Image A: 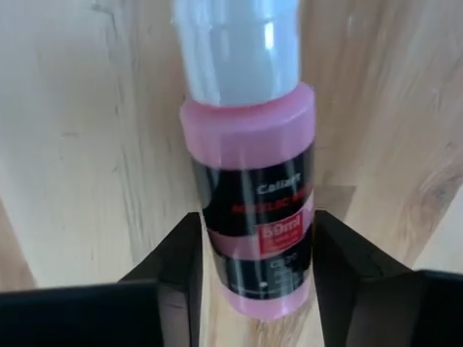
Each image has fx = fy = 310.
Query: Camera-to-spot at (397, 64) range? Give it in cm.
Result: 9.6
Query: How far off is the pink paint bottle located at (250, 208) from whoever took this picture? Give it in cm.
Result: 7.9
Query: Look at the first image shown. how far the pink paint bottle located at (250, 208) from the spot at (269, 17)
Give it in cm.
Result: 4.3
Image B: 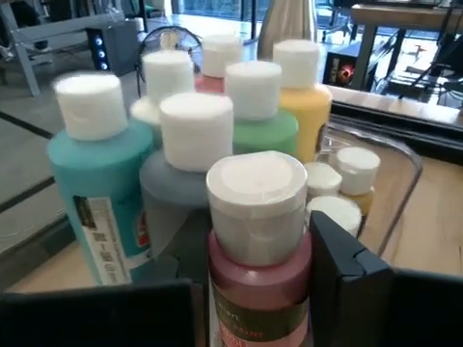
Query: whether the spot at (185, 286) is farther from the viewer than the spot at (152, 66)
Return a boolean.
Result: False
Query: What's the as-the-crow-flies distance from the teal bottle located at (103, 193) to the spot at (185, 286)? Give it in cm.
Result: 11.1
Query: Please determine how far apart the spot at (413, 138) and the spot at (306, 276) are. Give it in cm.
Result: 38.4
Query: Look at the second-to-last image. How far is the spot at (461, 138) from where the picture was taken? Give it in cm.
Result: 11.4
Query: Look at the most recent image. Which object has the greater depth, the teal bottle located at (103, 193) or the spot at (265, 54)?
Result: spot at (265, 54)
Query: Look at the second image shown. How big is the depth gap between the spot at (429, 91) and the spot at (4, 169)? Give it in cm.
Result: 33.8
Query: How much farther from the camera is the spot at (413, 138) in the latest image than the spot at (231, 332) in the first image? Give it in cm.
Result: 22.7
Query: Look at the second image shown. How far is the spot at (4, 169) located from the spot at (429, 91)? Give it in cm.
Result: 289.7
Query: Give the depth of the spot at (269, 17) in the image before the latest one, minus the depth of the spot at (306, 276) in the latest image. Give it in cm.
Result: -2.4
